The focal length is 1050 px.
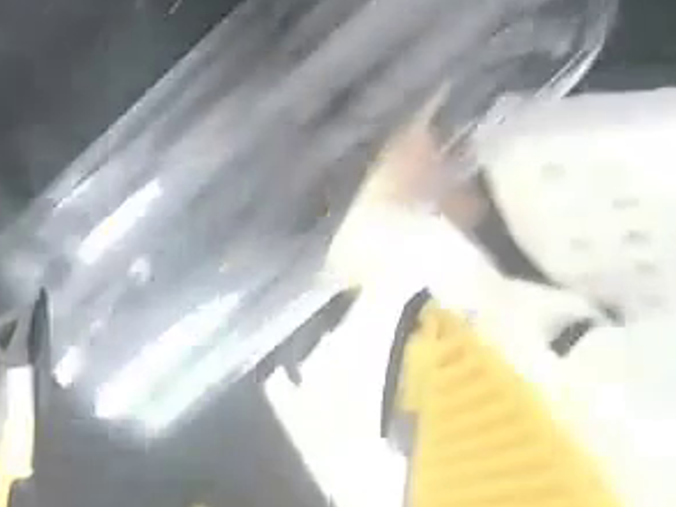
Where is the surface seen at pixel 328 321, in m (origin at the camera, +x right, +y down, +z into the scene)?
(-0.002, 0.013, 0.207)

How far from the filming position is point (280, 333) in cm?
20.1

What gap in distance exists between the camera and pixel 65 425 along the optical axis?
204 millimetres

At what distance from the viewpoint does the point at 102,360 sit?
0.195 metres

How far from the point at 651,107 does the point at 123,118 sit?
0.314 feet

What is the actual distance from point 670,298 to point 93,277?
0.365ft

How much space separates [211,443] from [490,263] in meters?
0.066

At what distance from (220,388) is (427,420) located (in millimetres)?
101

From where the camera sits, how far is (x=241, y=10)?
169 mm

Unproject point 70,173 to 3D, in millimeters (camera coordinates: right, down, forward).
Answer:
(-45, -13, 175)

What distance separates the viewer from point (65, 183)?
0.575ft

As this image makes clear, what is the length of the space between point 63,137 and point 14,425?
0.072m

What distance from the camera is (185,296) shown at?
0.189 metres

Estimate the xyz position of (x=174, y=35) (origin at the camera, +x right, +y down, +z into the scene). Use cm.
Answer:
(-2.6, -3.6, 16.8)

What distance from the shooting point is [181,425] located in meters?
0.212

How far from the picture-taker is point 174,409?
0.208 metres

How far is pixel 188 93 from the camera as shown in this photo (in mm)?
173
